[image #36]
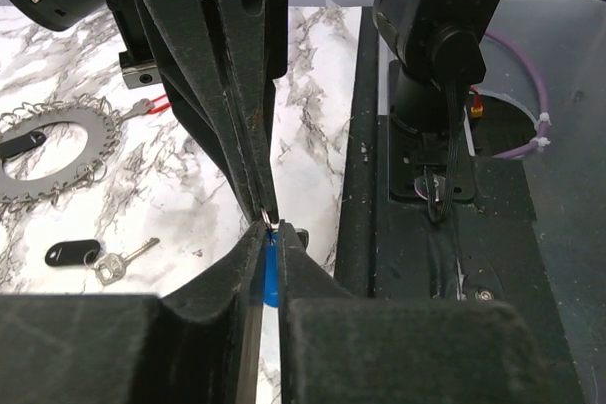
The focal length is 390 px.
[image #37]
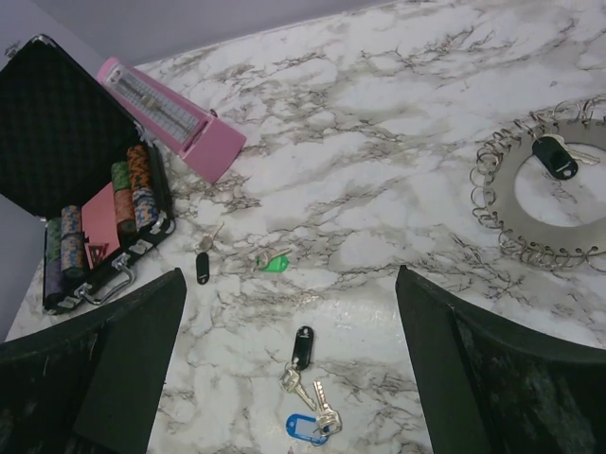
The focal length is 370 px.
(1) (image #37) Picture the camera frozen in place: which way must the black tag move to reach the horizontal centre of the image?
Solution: Left.
